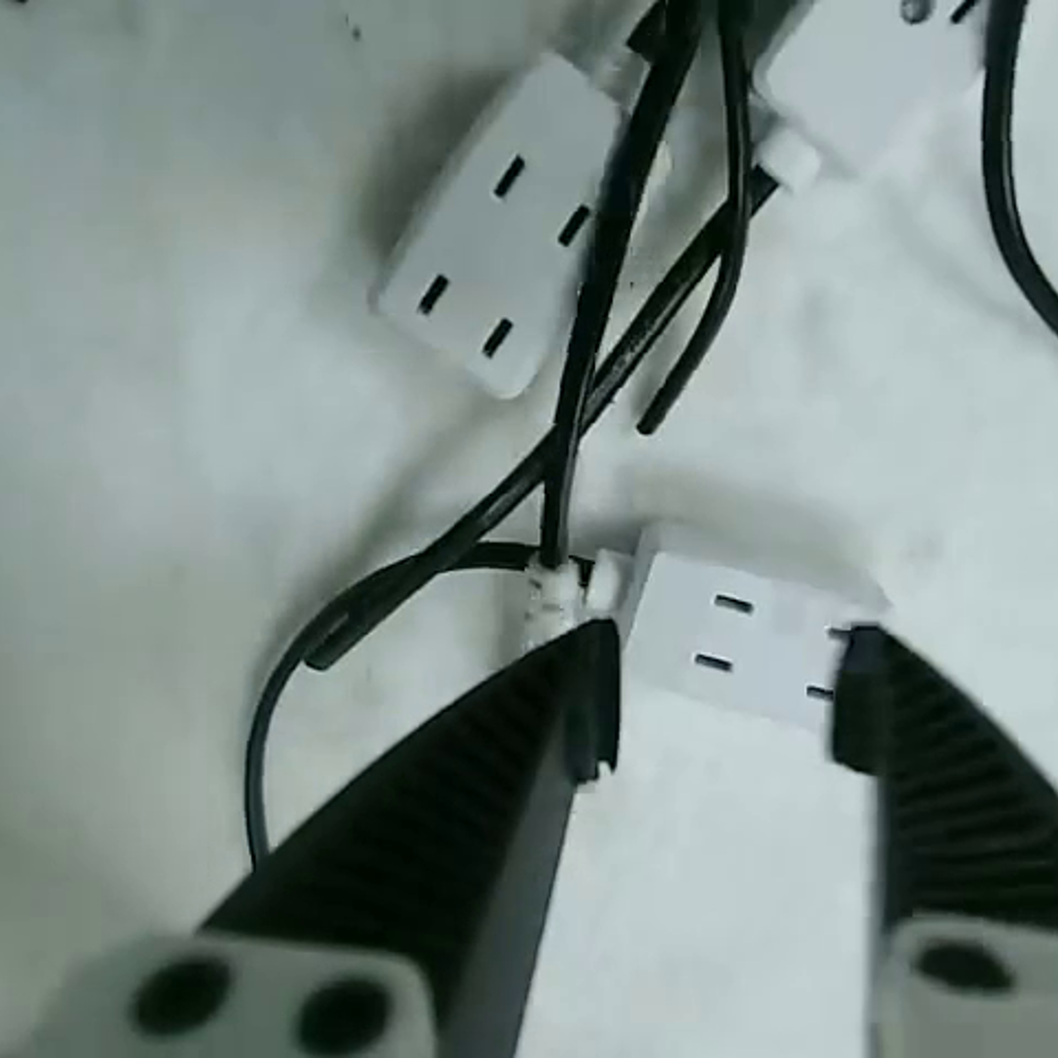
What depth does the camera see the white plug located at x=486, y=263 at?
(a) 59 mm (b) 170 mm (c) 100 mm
(b) 170 mm
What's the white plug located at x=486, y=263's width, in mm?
27 mm.
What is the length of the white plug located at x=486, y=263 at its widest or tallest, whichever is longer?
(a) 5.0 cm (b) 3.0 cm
(a) 5.0 cm
